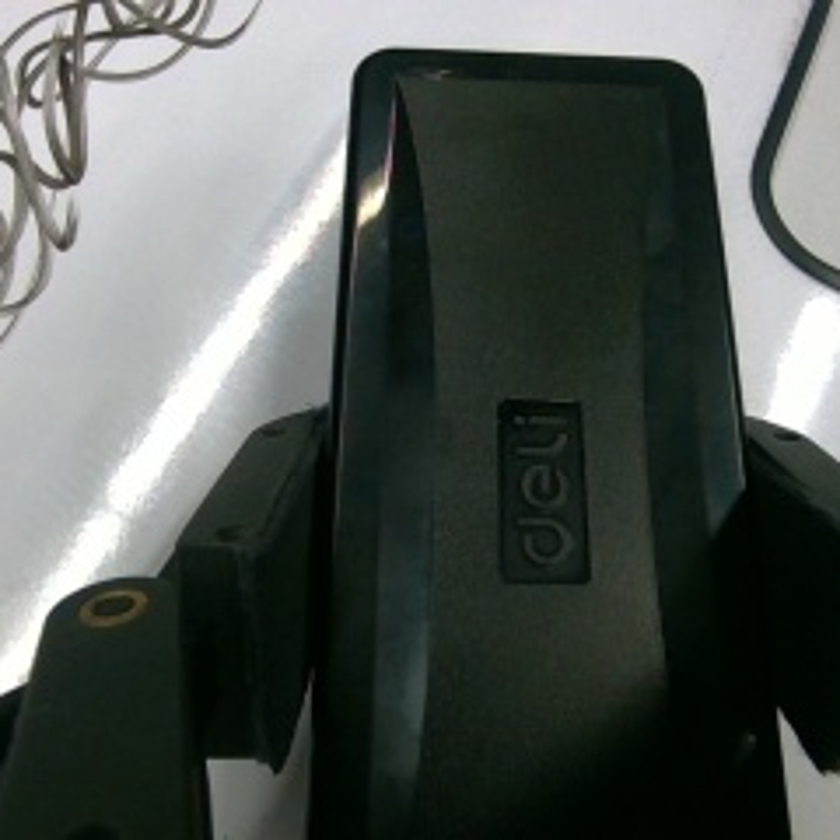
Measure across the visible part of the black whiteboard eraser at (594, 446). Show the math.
Real size ~ 4.3 cm
Edge pixels: (334, 446), (740, 446)
Apparent size = 740 - 334 = 406 px
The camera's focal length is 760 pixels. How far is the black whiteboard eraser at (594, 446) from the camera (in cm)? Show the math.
Distance = focal length * real size / apparent size = 760 * 4.3 / 406 = 8.0 cm
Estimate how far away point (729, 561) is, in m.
0.08
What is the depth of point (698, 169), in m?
0.09
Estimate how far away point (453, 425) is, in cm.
7.9
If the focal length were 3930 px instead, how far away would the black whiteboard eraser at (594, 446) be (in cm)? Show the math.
Distance = focal length * real size / apparent size = 3930 * 4.3 / 406 = 41.6 cm
